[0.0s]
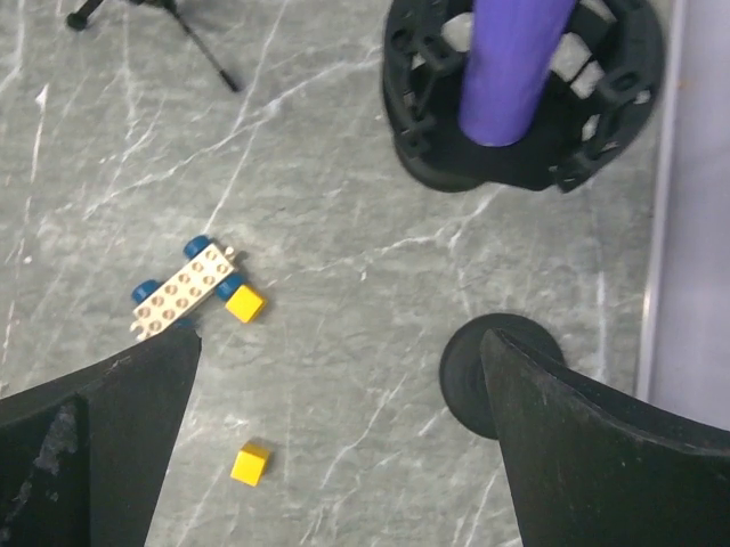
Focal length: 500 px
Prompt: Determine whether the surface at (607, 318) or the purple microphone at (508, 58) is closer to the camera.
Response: purple microphone at (508, 58)

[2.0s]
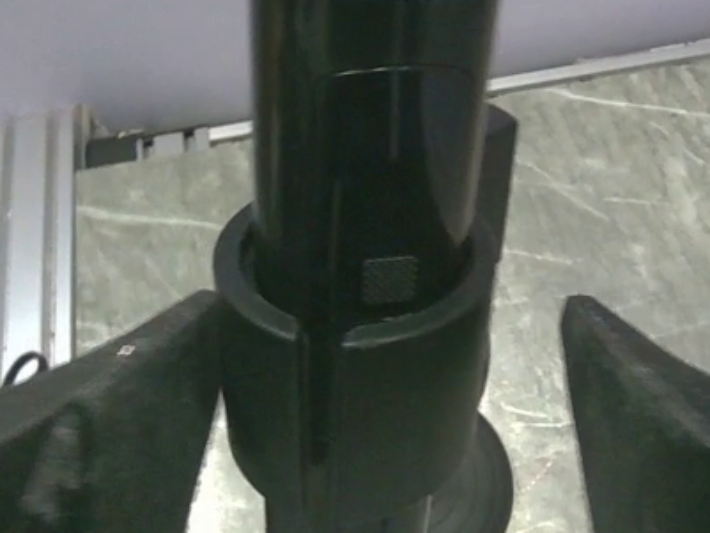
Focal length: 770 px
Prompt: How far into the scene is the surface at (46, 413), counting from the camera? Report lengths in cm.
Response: 9.1

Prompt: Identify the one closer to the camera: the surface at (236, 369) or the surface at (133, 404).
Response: surface at (133, 404)

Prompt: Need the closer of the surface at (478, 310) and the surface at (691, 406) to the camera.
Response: surface at (691, 406)

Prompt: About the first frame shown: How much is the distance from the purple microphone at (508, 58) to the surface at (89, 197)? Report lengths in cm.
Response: 44.2

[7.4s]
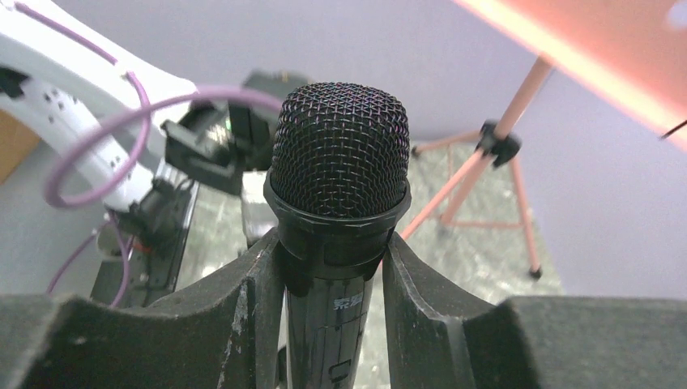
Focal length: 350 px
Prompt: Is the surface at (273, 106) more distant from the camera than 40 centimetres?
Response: No

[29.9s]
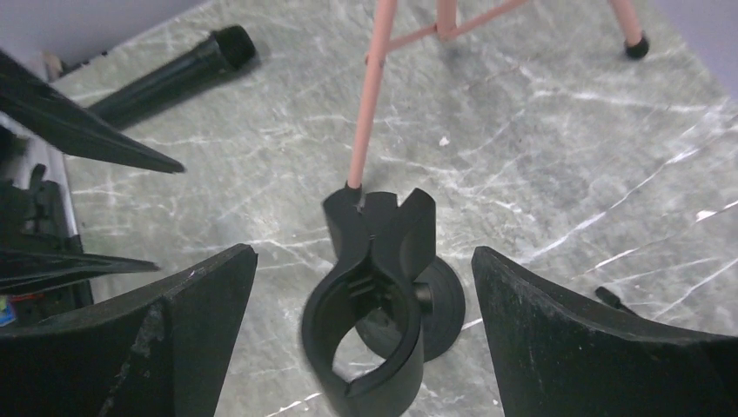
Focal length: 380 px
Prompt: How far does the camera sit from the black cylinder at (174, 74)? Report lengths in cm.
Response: 44.1

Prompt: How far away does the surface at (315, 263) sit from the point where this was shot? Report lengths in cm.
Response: 39.6

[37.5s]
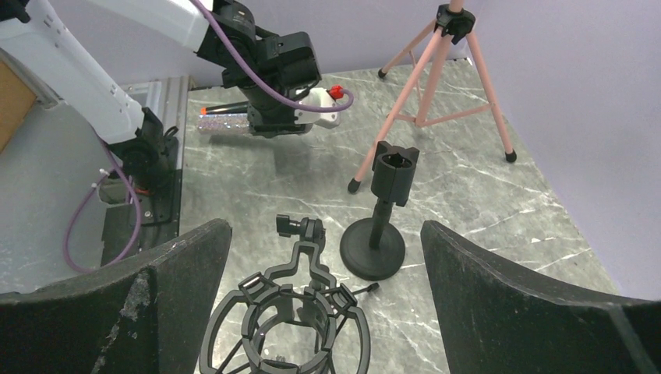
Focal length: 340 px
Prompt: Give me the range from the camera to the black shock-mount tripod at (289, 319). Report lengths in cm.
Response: 22.9

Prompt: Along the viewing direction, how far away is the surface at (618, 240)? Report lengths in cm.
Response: 54.3

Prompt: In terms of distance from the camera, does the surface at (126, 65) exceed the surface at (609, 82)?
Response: Yes

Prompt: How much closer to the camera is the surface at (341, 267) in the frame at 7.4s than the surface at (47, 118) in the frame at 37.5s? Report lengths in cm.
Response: 60.9

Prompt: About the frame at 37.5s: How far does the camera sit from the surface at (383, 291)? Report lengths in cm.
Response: 54.1

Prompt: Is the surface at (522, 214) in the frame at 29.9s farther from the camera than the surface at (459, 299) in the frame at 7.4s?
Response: Yes

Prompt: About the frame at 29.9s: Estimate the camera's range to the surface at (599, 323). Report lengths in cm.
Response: 7.2

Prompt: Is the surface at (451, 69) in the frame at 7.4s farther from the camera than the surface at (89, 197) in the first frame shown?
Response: Yes

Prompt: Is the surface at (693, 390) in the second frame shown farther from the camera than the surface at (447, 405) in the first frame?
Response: No

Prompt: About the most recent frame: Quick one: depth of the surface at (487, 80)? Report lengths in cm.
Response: 56.7

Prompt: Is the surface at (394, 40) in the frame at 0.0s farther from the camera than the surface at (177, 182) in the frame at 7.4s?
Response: No

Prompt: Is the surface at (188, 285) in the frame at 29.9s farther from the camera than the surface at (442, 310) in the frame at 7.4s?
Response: Yes

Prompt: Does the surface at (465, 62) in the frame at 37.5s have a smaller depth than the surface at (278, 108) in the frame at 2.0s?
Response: No

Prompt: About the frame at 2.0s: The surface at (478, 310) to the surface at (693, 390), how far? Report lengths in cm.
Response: 4.0

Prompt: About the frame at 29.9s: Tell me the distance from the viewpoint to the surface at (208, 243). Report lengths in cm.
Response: 42.0

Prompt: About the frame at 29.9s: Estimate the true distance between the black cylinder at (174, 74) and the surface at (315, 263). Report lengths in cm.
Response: 28.1

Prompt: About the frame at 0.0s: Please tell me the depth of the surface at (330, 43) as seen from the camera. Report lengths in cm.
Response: 48.1

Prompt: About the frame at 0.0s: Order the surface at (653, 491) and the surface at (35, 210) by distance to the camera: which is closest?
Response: surface at (653, 491)

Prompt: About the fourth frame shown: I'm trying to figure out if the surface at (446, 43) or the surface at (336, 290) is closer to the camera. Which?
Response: surface at (336, 290)

